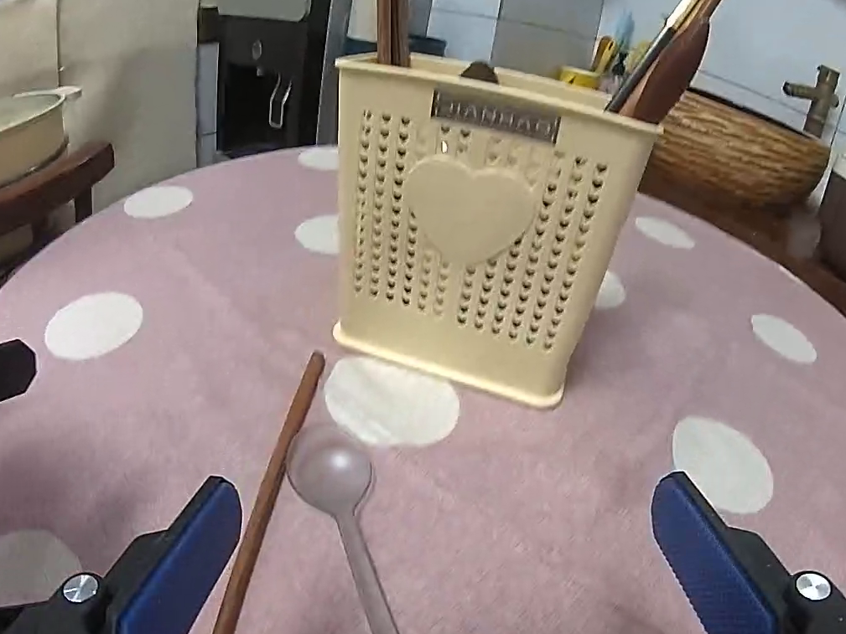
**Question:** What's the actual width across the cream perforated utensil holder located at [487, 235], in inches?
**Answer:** 5.1 in

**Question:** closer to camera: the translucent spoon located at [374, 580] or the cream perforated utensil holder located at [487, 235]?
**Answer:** The translucent spoon

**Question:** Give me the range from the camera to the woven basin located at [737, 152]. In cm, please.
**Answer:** 60.3 cm

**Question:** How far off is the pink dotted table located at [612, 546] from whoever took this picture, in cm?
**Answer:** 20.2 cm

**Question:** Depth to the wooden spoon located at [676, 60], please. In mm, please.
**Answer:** 164 mm

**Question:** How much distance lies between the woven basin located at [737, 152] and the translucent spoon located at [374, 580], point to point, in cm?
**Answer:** 69.7 cm

